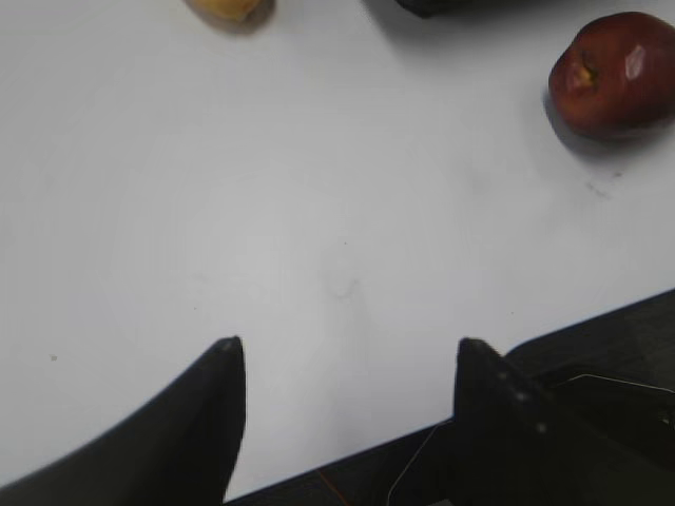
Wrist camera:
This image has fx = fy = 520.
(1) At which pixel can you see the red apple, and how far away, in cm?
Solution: <616, 72>, 27.9 centimeters
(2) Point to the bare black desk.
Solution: can't see any bare black desk
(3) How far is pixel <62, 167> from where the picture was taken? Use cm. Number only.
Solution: 34.0
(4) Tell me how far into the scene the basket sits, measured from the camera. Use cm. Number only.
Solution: no basket in this image
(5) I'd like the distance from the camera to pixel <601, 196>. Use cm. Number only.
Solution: 32.4
